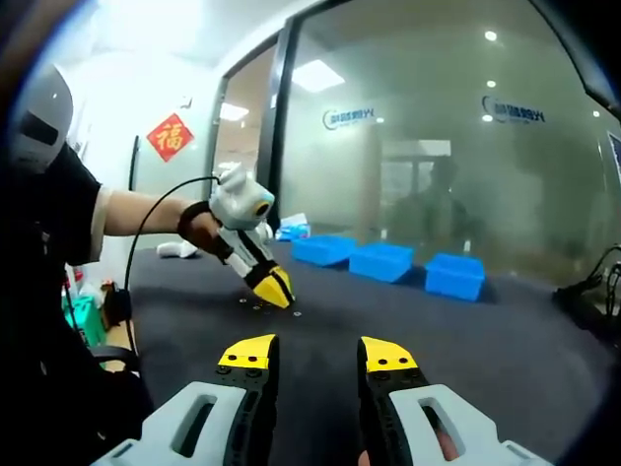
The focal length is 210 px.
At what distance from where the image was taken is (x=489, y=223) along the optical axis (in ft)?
1.45

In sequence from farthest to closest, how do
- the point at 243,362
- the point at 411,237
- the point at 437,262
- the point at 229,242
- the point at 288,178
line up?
the point at 288,178
the point at 411,237
the point at 437,262
the point at 229,242
the point at 243,362

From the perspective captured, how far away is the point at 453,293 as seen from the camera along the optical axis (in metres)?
0.30

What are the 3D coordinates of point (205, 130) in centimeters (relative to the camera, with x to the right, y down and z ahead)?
(-95.1, -92.8, 155.2)

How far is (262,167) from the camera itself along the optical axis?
1034 millimetres

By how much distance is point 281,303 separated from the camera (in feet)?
0.85

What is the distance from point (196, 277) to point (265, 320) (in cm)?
22.0

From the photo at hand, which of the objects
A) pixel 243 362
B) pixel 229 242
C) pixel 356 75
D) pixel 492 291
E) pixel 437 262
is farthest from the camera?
pixel 356 75

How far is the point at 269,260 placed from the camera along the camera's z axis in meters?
0.30

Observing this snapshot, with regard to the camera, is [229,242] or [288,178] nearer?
[229,242]

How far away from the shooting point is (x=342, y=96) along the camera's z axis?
746 millimetres

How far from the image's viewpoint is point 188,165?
1514mm

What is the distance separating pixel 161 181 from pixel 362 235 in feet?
5.31

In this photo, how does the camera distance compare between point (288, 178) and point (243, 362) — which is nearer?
point (243, 362)

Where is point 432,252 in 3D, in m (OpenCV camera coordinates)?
(0.382, 0.060, 0.576)

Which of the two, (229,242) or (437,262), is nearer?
(229,242)

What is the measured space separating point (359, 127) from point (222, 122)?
4.821 ft

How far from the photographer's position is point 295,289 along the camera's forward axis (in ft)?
1.19

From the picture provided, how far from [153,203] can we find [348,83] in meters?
0.86

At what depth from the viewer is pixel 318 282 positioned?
0.40 meters

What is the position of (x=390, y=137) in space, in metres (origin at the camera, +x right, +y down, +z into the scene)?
(0.275, -0.336, 0.635)

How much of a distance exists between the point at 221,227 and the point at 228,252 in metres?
0.04

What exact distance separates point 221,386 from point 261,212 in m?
0.24
